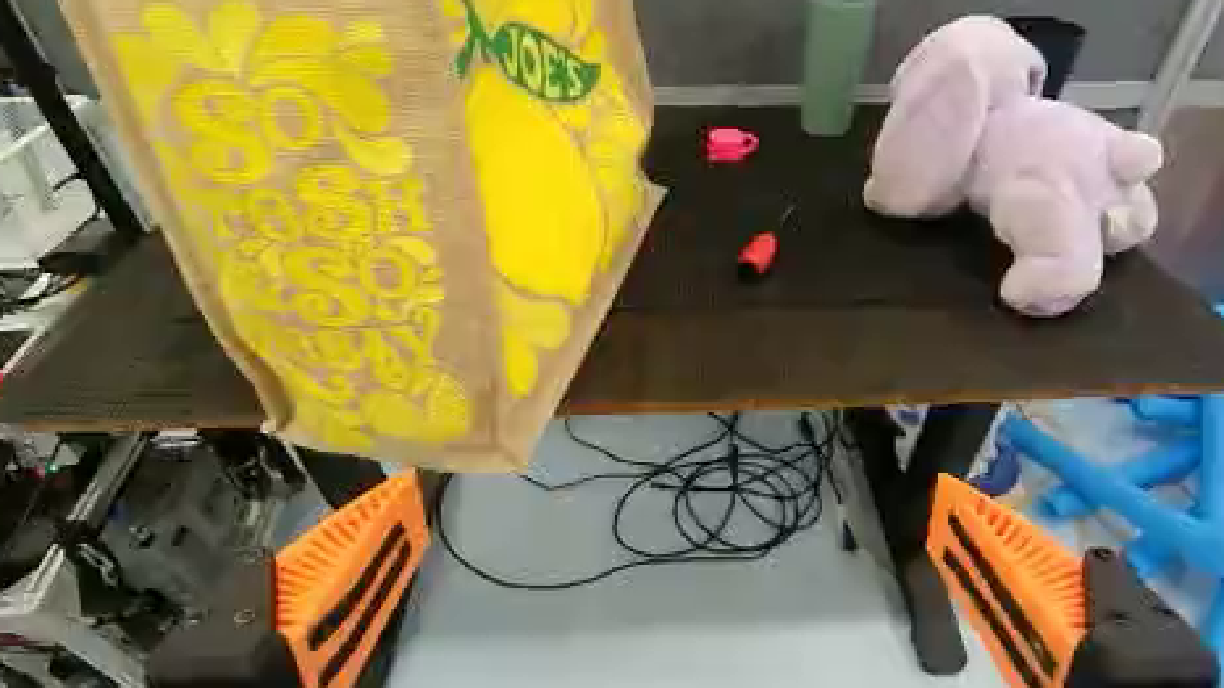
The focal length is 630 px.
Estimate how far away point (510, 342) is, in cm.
37.6
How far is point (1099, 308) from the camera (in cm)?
58.5
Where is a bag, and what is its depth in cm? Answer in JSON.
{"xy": [382, 111], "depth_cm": 26.8}
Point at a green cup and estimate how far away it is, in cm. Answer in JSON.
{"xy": [839, 14], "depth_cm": 77.0}
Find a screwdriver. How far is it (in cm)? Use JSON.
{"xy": [755, 256], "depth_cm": 61.5}
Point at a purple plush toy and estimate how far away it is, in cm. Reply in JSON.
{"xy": [973, 137], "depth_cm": 58.2}
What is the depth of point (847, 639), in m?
0.995
